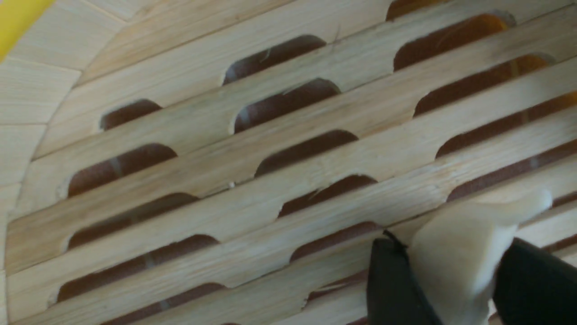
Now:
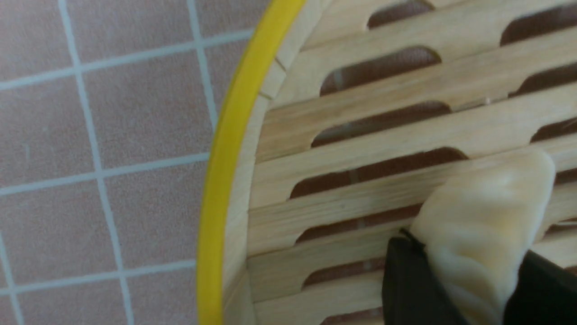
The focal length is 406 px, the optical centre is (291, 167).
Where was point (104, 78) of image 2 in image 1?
out of view
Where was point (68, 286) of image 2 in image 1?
out of view
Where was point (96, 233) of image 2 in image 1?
out of view
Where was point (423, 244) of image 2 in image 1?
on the gripper
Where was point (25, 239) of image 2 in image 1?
out of view
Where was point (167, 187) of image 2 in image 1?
out of view
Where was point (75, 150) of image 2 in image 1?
out of view
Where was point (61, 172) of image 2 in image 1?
out of view
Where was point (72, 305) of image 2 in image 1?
out of view
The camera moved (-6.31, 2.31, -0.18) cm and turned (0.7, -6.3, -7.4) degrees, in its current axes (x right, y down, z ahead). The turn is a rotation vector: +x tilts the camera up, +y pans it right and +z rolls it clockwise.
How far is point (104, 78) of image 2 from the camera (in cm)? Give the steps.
Same point in image 1: out of view, so can't triangulate
Estimated depth ≈ 15.9 cm
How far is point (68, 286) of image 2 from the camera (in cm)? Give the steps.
Same point in image 1: out of view, so can't triangulate
Estimated depth ≈ 16.5 cm
